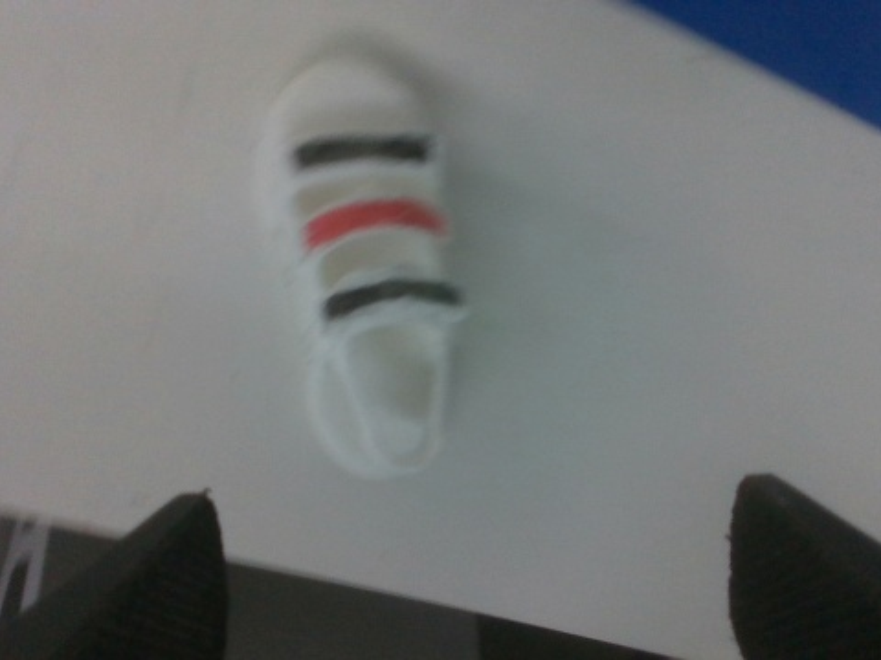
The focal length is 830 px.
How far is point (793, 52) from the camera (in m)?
0.30
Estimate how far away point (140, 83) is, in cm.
24.7
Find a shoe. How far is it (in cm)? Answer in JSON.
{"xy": [368, 266], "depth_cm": 22.8}
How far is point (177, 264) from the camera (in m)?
0.26
